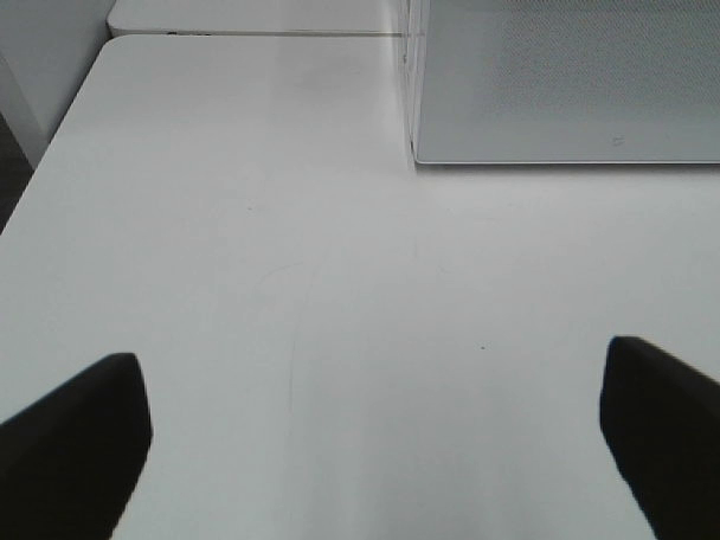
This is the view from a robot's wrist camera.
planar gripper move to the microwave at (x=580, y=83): Right by 167 millimetres, up by 37 millimetres
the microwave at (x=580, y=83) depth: 466 millimetres
